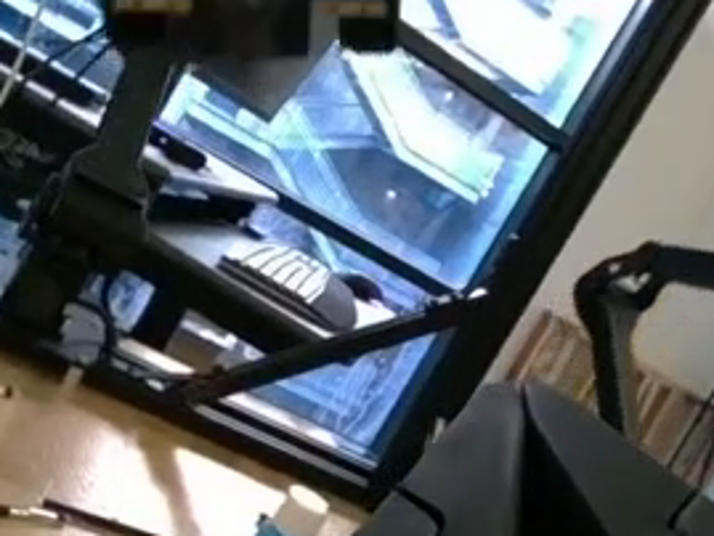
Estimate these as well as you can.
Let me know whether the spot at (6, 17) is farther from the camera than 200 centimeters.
no

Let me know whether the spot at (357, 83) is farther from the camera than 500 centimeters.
no

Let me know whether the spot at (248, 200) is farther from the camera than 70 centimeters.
yes

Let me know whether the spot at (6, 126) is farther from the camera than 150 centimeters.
no

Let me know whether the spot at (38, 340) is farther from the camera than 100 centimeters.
no

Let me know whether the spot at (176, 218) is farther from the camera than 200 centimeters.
no

